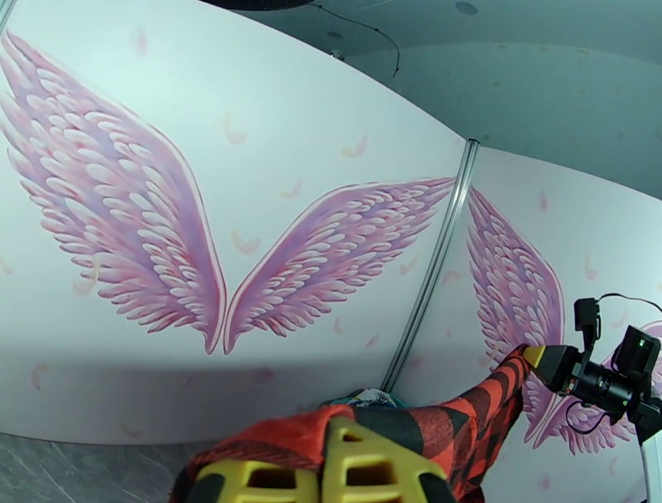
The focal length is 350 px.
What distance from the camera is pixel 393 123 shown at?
2.493ft

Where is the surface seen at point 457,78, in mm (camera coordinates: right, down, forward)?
(933, -1243, 2009)

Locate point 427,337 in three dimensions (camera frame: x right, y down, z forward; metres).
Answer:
(0.322, 0.240, 1.010)

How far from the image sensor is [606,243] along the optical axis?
24.13 inches

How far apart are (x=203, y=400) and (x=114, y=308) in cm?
30.9

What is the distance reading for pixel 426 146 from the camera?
2.760 feet

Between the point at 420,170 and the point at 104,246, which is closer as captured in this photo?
the point at 104,246

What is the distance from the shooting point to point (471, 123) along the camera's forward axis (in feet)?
6.35

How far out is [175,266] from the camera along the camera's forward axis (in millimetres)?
597

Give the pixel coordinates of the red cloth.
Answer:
(462, 421)

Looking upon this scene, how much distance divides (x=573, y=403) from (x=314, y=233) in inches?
30.01

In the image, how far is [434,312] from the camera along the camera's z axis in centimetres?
100.0

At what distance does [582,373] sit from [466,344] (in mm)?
578

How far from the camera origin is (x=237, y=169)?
0.60 meters

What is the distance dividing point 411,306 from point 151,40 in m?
0.95

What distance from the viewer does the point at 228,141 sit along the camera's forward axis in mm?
576

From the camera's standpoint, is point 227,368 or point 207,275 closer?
point 207,275

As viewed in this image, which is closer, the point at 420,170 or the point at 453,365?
the point at 420,170
